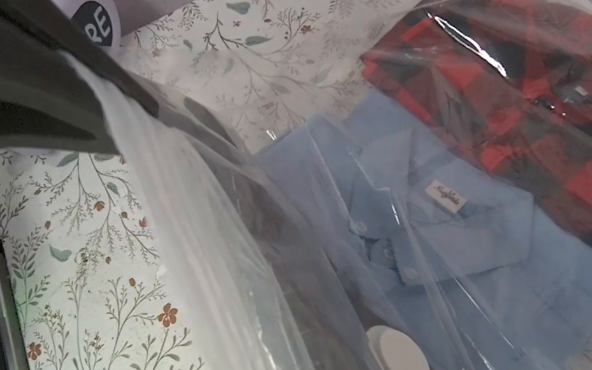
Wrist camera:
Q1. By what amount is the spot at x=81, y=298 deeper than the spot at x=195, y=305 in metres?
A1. 0.31 m

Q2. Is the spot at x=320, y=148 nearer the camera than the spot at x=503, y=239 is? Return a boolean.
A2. false

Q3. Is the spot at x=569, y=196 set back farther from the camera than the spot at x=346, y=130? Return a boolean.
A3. false

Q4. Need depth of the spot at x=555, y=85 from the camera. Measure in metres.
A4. 0.44 m

